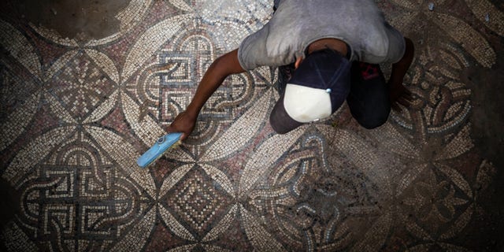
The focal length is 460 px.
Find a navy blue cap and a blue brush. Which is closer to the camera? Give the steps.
Navy blue cap: at (313, 90), depth ≈ 111.0 cm
Blue brush: at (159, 149), depth ≈ 153.3 cm
Comparison: 111.0 < 153.3
Closer to the camera: navy blue cap
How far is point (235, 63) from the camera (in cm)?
133.4
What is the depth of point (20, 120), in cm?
161.2
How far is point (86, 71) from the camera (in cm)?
164.5
